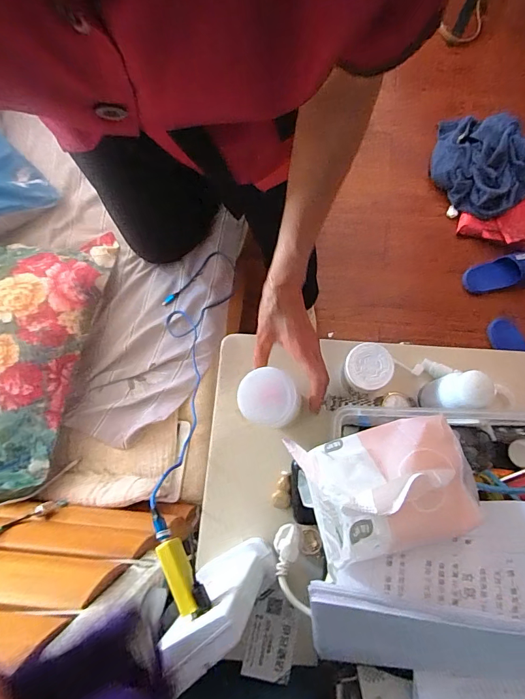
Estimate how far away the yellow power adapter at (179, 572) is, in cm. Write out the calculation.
Opposite edges: (165, 540), (194, 614)
True size ≈ 6.7 cm
Size in pixels = √((194 − 165)² + (614 − 540)²) = 79 px
Focal length ≈ 390 px
Distance from the camera = focal length × true size / size in pixels = 390 × 6.7 / 79 = 33.1 cm
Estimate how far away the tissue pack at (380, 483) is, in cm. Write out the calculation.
Opposite edges: (312, 507), (469, 465)
True size ≈ 12.4 cm
Size in pixels = √((469 − 312)² + (507 − 465)²) = 163 px
Distance from the camera = focal length × true size / size in pixels = 390 × 12.4 / 163 = 29.7 cm
